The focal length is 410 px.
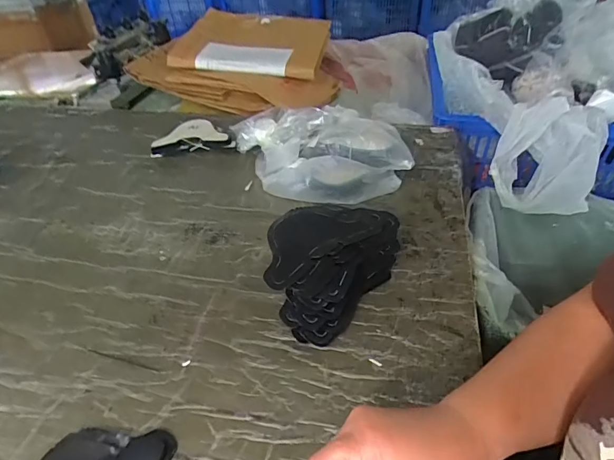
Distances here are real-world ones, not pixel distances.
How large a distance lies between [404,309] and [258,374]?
0.578 feet

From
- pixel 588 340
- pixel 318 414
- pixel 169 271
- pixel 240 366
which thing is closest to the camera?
pixel 588 340

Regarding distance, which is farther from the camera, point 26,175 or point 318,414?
point 26,175

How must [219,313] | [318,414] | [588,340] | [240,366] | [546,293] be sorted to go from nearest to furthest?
1. [588,340]
2. [318,414]
3. [240,366]
4. [219,313]
5. [546,293]

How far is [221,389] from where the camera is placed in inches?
16.13

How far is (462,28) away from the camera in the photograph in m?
0.870

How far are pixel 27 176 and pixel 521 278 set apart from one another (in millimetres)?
984

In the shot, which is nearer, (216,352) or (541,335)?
(541,335)

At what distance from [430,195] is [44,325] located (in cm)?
53.6

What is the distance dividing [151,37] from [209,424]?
981 mm

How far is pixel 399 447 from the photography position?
0.844ft

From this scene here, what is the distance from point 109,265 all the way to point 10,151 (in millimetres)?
429

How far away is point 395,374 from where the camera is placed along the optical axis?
40.7cm

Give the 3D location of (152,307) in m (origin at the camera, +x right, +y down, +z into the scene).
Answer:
(-0.185, 0.093, 0.492)

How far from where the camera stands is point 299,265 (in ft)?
1.367

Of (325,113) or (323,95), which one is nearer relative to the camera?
(325,113)

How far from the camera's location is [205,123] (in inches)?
30.05

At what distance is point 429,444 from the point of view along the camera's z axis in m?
0.265

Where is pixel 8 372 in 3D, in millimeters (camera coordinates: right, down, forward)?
(-316, 151, 436)

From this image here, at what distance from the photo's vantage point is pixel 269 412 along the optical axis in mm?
389

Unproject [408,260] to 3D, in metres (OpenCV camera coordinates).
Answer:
(0.128, 0.039, 0.519)

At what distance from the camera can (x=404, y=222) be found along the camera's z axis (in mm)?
575

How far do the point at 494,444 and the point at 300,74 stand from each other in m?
0.763
